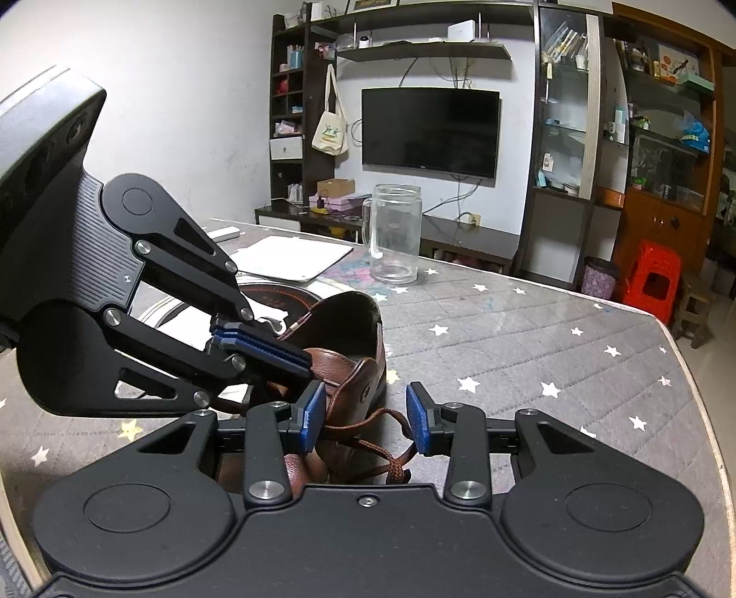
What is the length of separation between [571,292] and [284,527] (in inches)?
22.60

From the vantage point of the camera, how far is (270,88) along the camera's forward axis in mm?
2291

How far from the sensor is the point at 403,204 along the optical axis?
47.2 cm

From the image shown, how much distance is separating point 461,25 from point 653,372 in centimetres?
219.7

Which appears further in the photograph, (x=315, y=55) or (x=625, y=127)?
(x=315, y=55)

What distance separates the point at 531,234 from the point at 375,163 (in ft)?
4.219

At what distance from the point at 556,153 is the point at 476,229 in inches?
31.15

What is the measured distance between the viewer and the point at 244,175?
241.6 centimetres

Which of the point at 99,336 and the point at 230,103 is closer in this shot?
the point at 99,336

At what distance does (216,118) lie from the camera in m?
2.013

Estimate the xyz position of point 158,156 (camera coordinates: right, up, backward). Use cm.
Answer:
(-135.4, 95.5, -175.0)

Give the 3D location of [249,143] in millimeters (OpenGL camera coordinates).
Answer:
(-927, 1254, -2335)

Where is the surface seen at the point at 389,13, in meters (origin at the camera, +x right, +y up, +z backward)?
(0.142, 1.963, -1.678)

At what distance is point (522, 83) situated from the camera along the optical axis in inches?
67.94

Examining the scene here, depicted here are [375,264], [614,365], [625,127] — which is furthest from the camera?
[625,127]

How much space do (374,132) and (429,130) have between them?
1.464 ft

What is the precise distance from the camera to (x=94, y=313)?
0.352 feet

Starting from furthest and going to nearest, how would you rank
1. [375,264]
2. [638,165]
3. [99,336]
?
1. [638,165]
2. [375,264]
3. [99,336]

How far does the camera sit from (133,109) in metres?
1.466

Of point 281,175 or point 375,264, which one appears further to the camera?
point 281,175

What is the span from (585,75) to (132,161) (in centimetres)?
270.0

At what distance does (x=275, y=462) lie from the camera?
66 mm

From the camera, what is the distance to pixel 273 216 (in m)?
2.557
